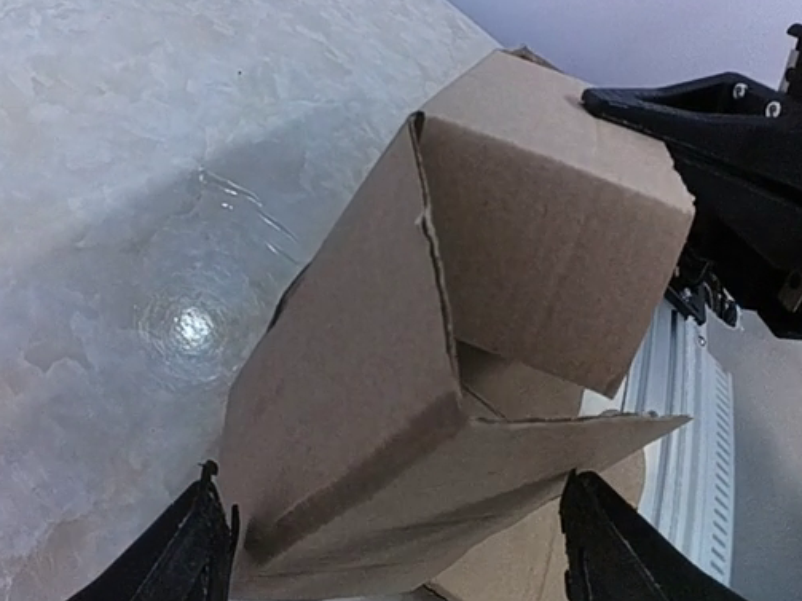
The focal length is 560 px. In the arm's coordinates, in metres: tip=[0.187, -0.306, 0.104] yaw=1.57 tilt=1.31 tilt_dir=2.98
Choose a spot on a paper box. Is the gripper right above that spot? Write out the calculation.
Paper box: at (546, 211)
Spot straight below the gripper: (394, 505)
Offset right in the picture ≈ 0.010 m
Offset up in the picture ≈ 0.045 m
Picture right, in the arm's axes = (cos(yaw), sin(yaw)) = (cos(1.57), sin(1.57)) = (0.001, 1.000)
Picture up, in the arm's axes = (-sin(yaw), cos(yaw)) = (-1.000, 0.001)
Move = offset right × picture right + offset up × picture up = 0.010 × (0.001, 1.000) + 0.045 × (-1.000, 0.001) = (-0.045, 0.010) m
Goal = tip + move = (0.187, -0.306) + (-0.045, 0.010) = (0.142, -0.296) m
Distance to move = √((-0.045)² + 0.010²) = 0.046 m
Lined up (within 0.02 m)? 0.046 ≥ 0.02, so no
